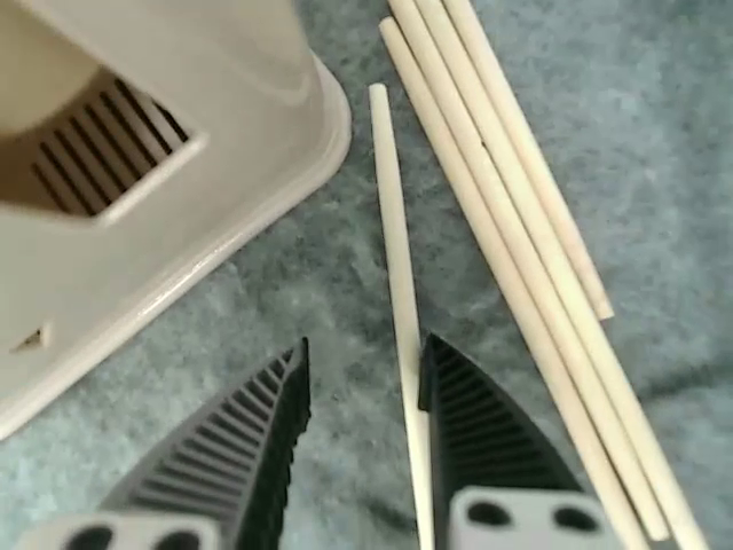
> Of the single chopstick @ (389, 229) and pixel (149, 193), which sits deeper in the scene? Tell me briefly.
The single chopstick @ (389, 229) lies farther out.
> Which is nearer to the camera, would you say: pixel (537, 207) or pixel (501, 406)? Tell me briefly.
It's pixel (501, 406).
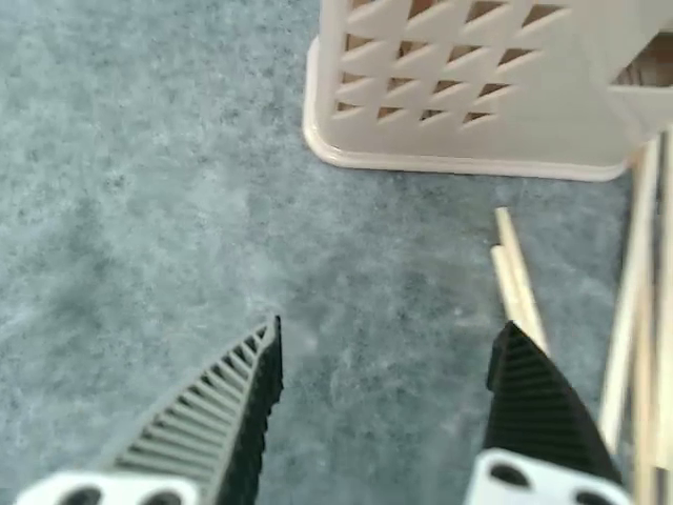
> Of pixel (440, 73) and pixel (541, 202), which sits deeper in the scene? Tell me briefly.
Pixel (541, 202) lies farther out.
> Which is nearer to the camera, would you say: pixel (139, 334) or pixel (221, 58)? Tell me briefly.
It's pixel (139, 334).
